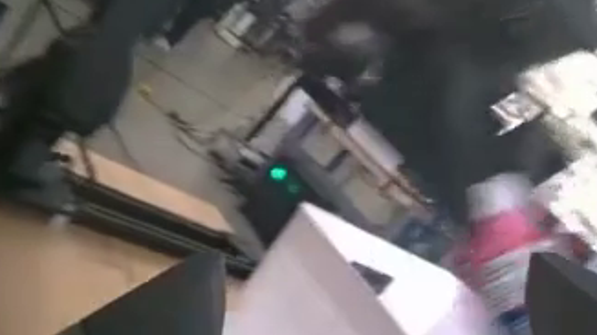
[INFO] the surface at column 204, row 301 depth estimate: 0.09 m
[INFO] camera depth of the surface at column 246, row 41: 4.53 m
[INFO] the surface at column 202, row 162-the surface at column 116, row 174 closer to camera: The surface at column 116, row 174
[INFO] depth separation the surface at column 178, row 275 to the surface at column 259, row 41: 4.45 m
